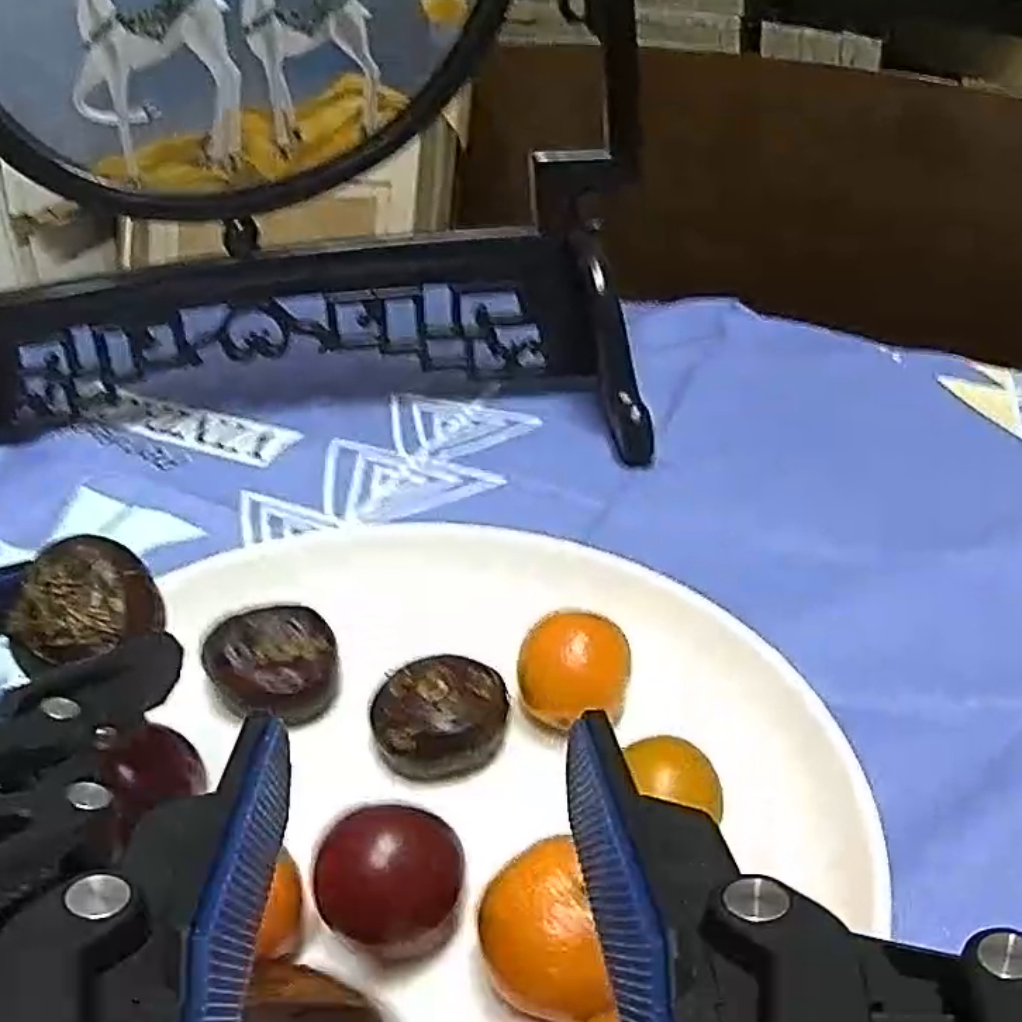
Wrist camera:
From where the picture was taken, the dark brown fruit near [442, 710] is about 24.4 cm away.
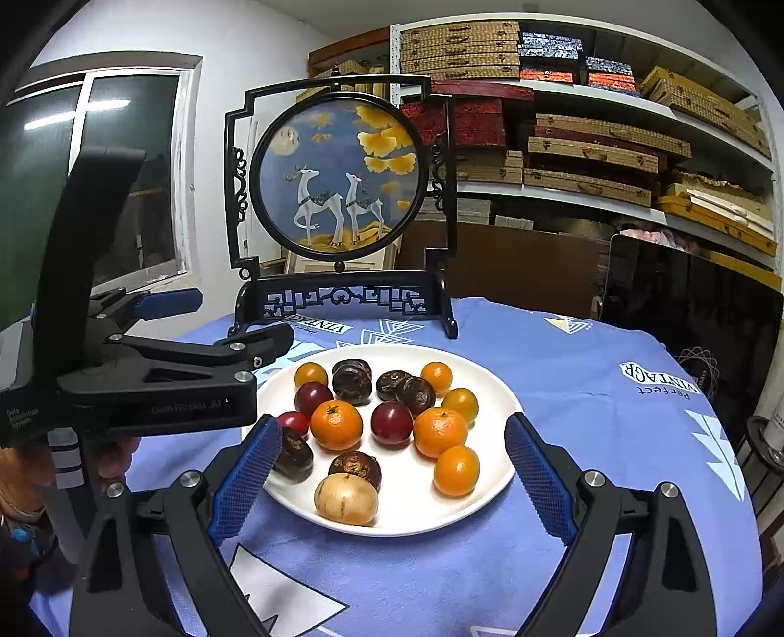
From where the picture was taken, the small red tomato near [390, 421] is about 24.2 cm away.
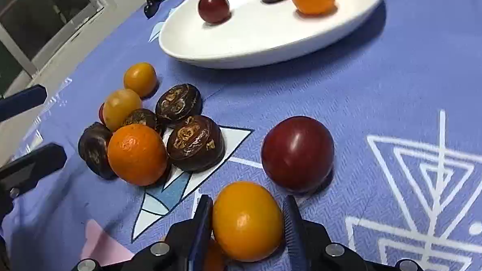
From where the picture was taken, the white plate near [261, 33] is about 23.7 cm away.
